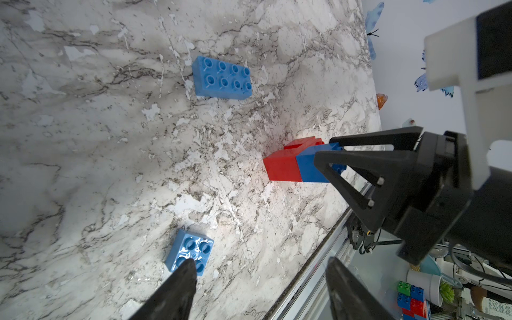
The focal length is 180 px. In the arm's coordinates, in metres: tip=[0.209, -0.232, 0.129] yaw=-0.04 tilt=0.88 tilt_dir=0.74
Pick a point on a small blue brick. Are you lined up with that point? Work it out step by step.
Small blue brick: at (191, 250)
Going straight down, the gripper lands at: (183, 225)
Gap right in the picture ≈ 0.000 m
Gap up in the picture ≈ -0.017 m
Picture right, in the arm's axes = (cos(yaw), sin(yaw)) = (cos(-0.04), sin(-0.04)) = (0.999, -0.040)
Picture up, in the arm's axes = (-sin(yaw), cos(yaw)) = (0.040, 0.999)
Move = gap right × picture right + gap up × picture up = 0.000 × (0.999, -0.040) + (-0.017) × (0.040, 0.999) = (-0.001, -0.017) m
Goal = tip + move = (0.209, -0.232) + (-0.001, -0.017) = (0.208, -0.249) m
Distance to move = √((-0.001)² + (-0.017)²) = 0.017 m
Lined up (within 0.02 m)? 0.017 < 0.02, so yes
